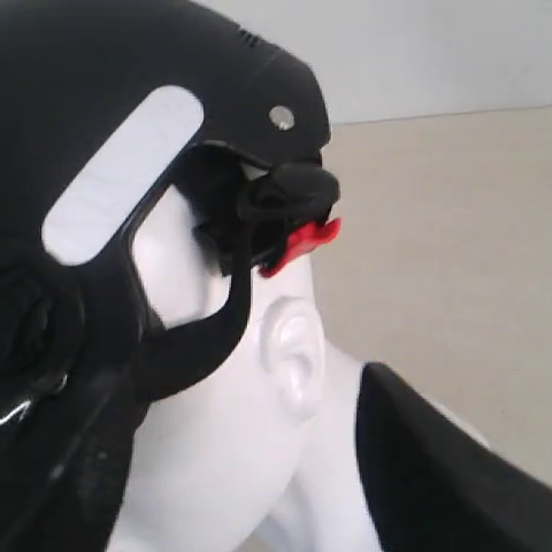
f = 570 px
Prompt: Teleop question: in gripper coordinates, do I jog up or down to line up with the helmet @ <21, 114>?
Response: up

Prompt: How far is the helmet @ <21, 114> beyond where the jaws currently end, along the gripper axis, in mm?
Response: 85 millimetres

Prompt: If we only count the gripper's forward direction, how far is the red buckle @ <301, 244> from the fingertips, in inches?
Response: 3.3 inches

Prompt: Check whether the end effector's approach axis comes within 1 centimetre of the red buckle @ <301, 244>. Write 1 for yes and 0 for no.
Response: 0

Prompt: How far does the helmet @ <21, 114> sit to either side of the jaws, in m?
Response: 0.071 metres left

